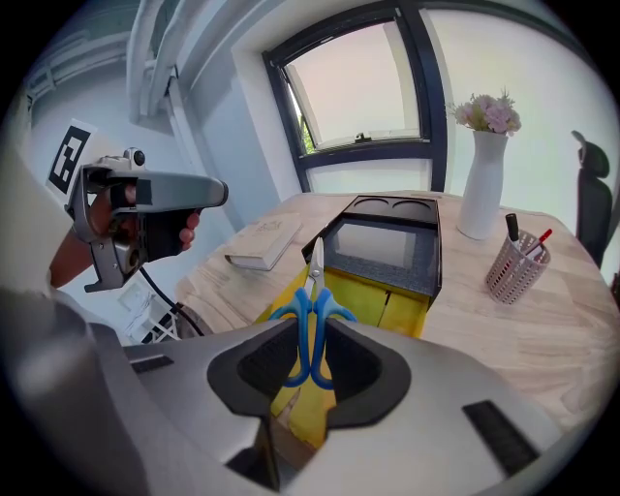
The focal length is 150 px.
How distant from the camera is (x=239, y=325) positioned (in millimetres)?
242

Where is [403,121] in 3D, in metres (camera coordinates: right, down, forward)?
(0.569, -0.778, 0.654)

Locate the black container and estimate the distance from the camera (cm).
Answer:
(387,255), 20.6 cm

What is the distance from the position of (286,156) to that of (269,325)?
1104 mm

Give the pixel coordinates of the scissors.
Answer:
[313, 325]

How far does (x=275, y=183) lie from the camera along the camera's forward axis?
910 millimetres

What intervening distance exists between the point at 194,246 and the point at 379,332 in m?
1.495

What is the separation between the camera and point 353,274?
20.0cm

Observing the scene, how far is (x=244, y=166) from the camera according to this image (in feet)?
3.085

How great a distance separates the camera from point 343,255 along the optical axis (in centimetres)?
23.5

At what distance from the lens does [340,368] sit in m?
0.080

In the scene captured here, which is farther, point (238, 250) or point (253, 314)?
point (238, 250)

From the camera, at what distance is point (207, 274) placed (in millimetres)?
406

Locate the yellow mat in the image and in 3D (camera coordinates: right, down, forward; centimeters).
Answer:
(368,304), at (8.8, 9.1, 21.1)

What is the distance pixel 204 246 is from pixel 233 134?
973mm

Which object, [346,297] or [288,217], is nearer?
[346,297]

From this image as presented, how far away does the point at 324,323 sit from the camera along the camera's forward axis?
104mm

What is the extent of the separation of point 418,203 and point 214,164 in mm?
1584

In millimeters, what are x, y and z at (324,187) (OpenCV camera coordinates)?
(94, -457, 1082)

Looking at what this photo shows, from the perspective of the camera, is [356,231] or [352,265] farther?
[356,231]
